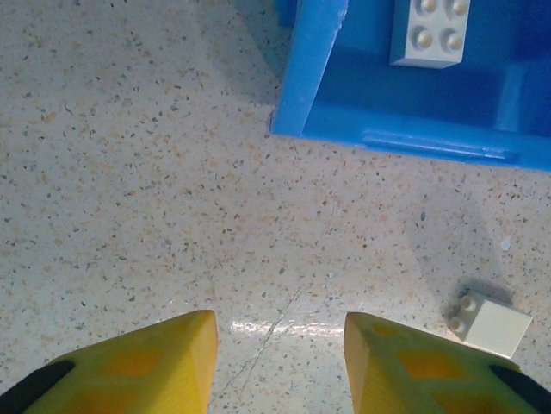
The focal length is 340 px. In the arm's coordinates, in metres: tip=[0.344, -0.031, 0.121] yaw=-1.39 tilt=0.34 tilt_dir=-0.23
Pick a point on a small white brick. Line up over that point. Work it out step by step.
Small white brick: at (485, 323)
Going straight down, the gripper lands at: (255, 234)
Error right in the image ≈ 0.145 m
Error up in the image ≈ -0.060 m
Image right, in the arm's axes = (cos(yaw), sin(yaw)) = (cos(-1.39), sin(-1.39)) = (0.180, -0.984)
Image up, in the arm's axes = (-sin(yaw), cos(yaw)) = (0.984, 0.180)
Move = error right · image right + error up · image up = 0.145 · (0.180, -0.984) + (-0.060) · (0.984, 0.180) = (-0.033, -0.153) m
New position = tip + move = (0.344, -0.031) + (-0.033, -0.153) = (0.311, -0.184) m
Distance to move = √((-0.033)² + (-0.153)²) = 0.157 m
Already lined up (within 0.02 m)? 0.157 ≥ 0.02, so no
